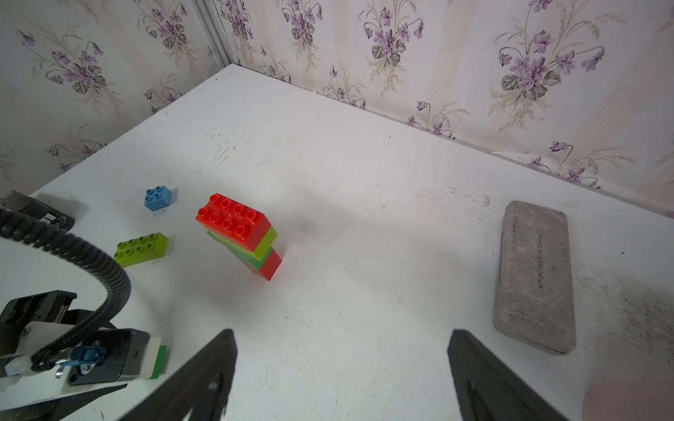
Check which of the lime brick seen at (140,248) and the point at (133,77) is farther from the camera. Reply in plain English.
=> The point at (133,77) is the more distant one.
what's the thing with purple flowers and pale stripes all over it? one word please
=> wallpaper
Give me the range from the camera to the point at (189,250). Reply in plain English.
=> Estimated at 0.373 m.
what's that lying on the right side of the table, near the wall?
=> a flat grey rectangular case
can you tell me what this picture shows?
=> a white table against a flowery wall, with some colourful toy bricks, a flat grey case and parts of robotic equipment on it.
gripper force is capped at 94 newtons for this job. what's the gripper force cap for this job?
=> the gripper force is capped at 94 newtons.
